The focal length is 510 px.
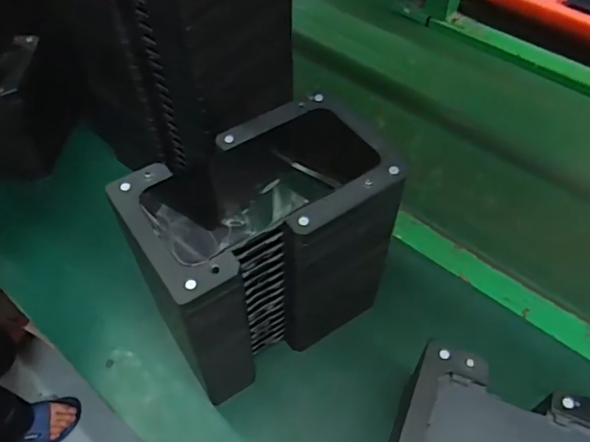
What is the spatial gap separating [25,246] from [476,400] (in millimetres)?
463

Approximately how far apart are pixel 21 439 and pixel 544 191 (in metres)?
1.137

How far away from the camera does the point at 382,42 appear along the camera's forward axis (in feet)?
2.593

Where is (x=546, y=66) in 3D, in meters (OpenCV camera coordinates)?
(0.361, -0.222, 0.725)

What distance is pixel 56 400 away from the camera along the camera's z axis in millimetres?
1178

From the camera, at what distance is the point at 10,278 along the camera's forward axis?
50.5cm

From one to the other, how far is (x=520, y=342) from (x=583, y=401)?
13.1 centimetres

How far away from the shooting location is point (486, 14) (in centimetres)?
77.7

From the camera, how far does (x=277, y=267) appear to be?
361mm

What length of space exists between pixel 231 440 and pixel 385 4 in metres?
0.710

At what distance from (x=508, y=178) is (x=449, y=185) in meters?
0.074

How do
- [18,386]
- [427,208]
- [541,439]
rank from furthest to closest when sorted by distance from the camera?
[18,386] → [427,208] → [541,439]

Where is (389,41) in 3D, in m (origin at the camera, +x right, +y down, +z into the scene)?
(0.148, -0.282, 0.793)

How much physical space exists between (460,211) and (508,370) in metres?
0.199

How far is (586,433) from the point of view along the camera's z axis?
0.321 m

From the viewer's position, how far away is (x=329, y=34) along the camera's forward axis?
795 mm

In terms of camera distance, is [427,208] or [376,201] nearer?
[376,201]

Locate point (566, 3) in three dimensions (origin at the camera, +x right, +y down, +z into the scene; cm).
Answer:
(39.0, -31.2, 72.6)

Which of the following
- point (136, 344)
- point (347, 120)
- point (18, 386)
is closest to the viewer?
point (347, 120)

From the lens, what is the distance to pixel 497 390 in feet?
1.395

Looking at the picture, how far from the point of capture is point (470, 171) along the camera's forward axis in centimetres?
62.5

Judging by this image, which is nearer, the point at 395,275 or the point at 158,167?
the point at 158,167

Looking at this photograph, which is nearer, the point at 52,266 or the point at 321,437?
the point at 321,437
